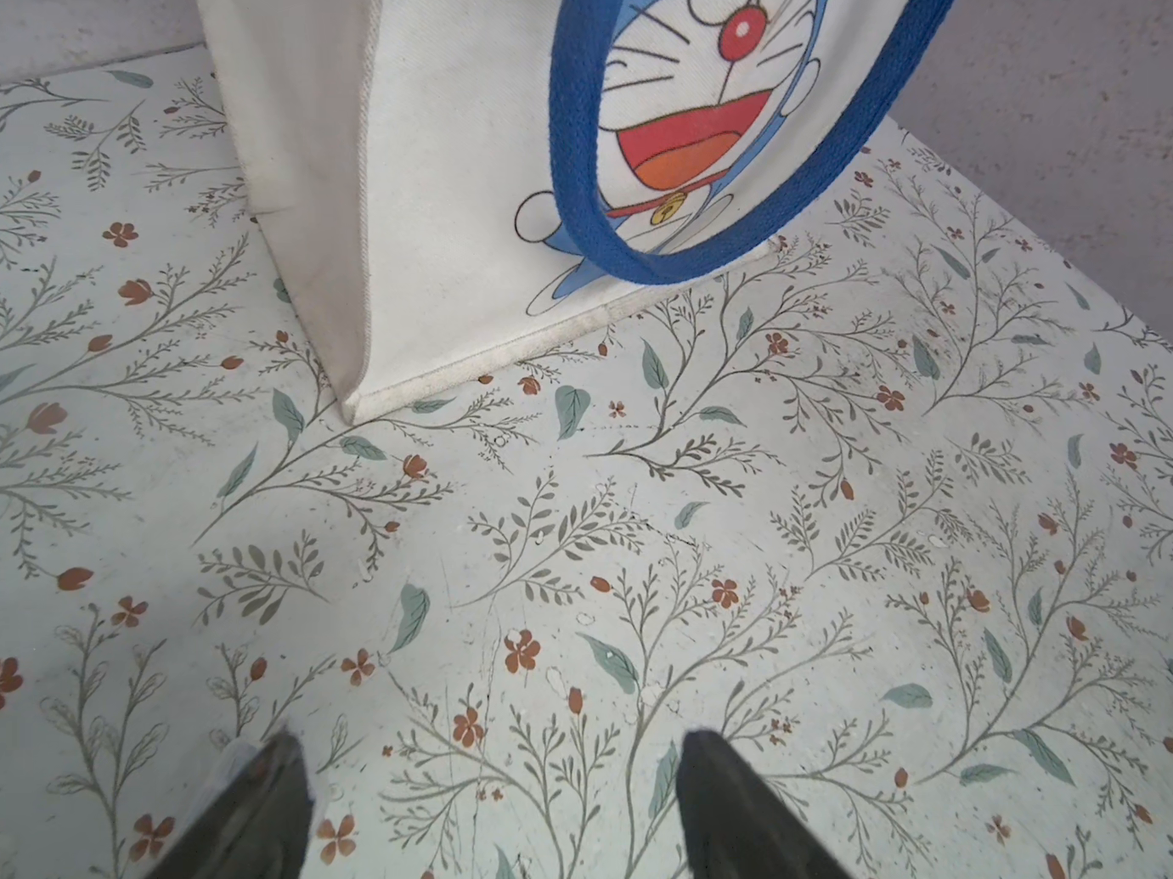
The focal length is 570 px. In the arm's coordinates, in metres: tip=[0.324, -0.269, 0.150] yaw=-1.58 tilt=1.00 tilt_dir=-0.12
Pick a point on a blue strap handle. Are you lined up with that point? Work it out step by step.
Blue strap handle: pixel (586, 42)
Going straight down, the gripper lands at: (445, 778)
Offset right in the picture: about 0.017 m
Offset up in the picture: about 0.157 m
Picture right, in the arm's axes = (cos(yaw), sin(yaw)) = (cos(-1.58), sin(-1.58)) = (-0.009, -1.000)
Picture up, in the arm's axes = (-sin(yaw), cos(yaw)) = (1.000, -0.009)
Move = offset right * picture right + offset up * picture up = 0.017 * (-0.009, -1.000) + 0.157 * (1.000, -0.009) = (0.157, -0.018) m
Goal = tip + move = (0.324, -0.269) + (0.157, -0.018) = (0.481, -0.287) m
Length of the move = sqrt(0.157^2 + (-0.018)^2) = 0.158 m
Lined up (within 0.02 m)? 0.158 >= 0.02, so no
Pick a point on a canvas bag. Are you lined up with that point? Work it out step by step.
Canvas bag: pixel (541, 123)
Going straight down, the gripper lands at: (445, 778)
Offset right in the picture: about 0.011 m
Offset up in the picture: about 0.173 m
Picture right, in the arm's axes = (cos(yaw), sin(yaw)) = (cos(-1.58), sin(-1.58)) = (-0.009, -1.000)
Picture up, in the arm's axes = (-sin(yaw), cos(yaw)) = (1.000, -0.009)
Move = offset right * picture right + offset up * picture up = 0.011 * (-0.009, -1.000) + 0.173 * (1.000, -0.009) = (0.173, -0.013) m
Goal = tip + move = (0.324, -0.269) + (0.173, -0.013) = (0.497, -0.282) m
Length of the move = sqrt(0.173^2 + (-0.013)^2) = 0.173 m
Lined up (within 0.02 m)? 0.173 >= 0.02, so no
